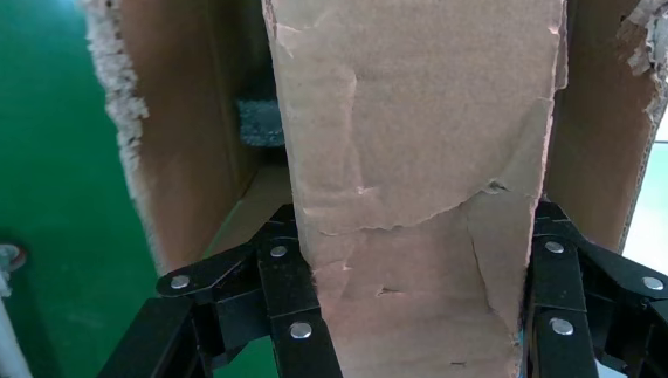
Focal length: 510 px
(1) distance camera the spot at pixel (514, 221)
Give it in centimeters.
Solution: About 10.9 centimeters
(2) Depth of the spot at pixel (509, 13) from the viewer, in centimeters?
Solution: About 8.9 centimeters
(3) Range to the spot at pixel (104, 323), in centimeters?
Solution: About 136.4 centimeters
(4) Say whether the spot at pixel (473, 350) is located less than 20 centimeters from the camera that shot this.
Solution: Yep
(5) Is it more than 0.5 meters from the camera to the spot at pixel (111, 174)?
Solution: Yep
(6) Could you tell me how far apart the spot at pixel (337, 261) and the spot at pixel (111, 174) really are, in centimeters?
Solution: About 110.3 centimeters
